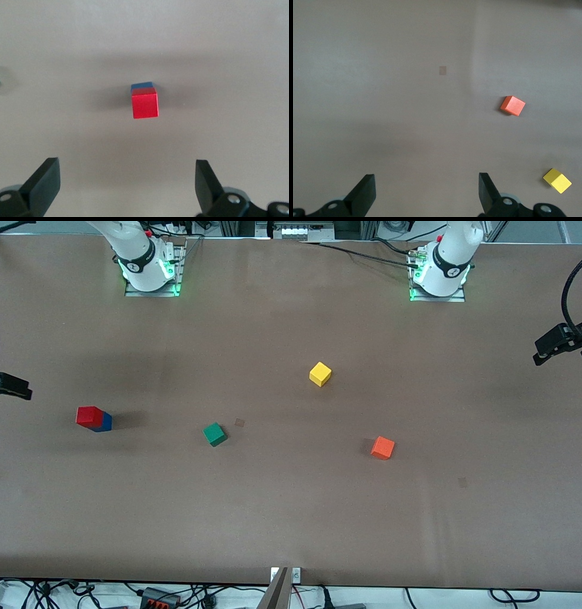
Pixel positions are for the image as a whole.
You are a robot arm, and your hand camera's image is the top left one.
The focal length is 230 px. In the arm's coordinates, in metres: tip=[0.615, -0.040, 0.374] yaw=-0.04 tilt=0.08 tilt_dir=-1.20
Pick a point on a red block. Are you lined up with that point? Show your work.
Red block: pixel (145, 101)
Where the gripper would land: (133, 74)
Error right in the picture: about 0.023 m
Error up in the picture: about -0.036 m
Picture right, in the arm's axes = (cos(yaw), sin(yaw)) = (cos(-0.04), sin(-0.04)) = (0.999, -0.040)
Picture up, in the arm's axes = (-sin(yaw), cos(yaw)) = (0.040, 0.999)
Move = error right * picture right + error up * picture up = 0.023 * (0.999, -0.040) + (-0.036) * (0.040, 0.999) = (0.022, -0.037) m
New position = tip + move = (0.615, -0.040) + (0.022, -0.037) = (0.637, -0.077) m
Length of the move = sqrt(0.022^2 + (-0.037)^2) = 0.043 m
Lined up (within 0.02 m)? 0.043 >= 0.02, so no
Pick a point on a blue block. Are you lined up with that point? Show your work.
Blue block: pixel (142, 85)
Where the gripper would land: (133, 74)
Error right in the picture: about 0.020 m
Error up in the picture: about -0.019 m
Picture right, in the arm's axes = (cos(yaw), sin(yaw)) = (cos(-0.04), sin(-0.04)) = (0.999, -0.040)
Picture up, in the arm's axes = (-sin(yaw), cos(yaw)) = (0.040, 0.999)
Move = error right * picture right + error up * picture up = 0.020 * (0.999, -0.040) + (-0.019) * (0.040, 0.999) = (0.019, -0.020) m
New position = tip + move = (0.615, -0.040) + (0.019, -0.020) = (0.634, -0.060) m
Length of the move = sqrt(0.019^2 + (-0.020)^2) = 0.028 m
Lined up (within 0.02 m)? 0.028 >= 0.02, so no
